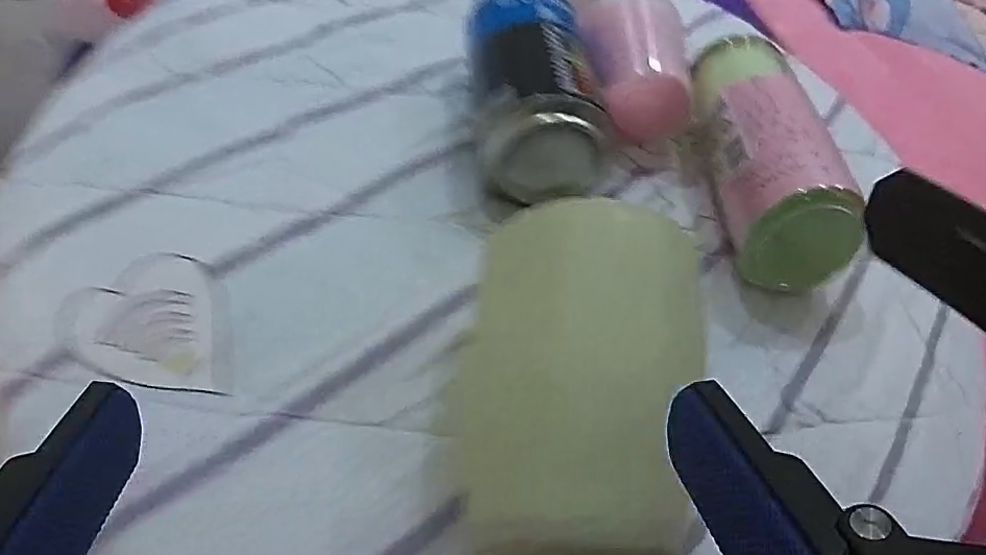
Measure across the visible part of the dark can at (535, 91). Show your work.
True size: about 5.2 cm
Edges: (476, 101), (594, 82)
Size in pixels = sqrt((594 - 476)^2 + (101 - 82)^2) = 120 px
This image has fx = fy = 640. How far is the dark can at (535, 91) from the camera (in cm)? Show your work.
Depth = focal length * true size / size in pixels = 640 * 5.2 / 120 = 27.7 cm
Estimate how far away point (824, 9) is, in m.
0.868
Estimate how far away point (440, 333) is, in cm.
23.1
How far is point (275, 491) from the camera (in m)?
0.182
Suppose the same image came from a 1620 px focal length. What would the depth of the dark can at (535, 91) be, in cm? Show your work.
Depth = focal length * true size / size in pixels = 1620 * 5.2 / 120 = 70.2 cm
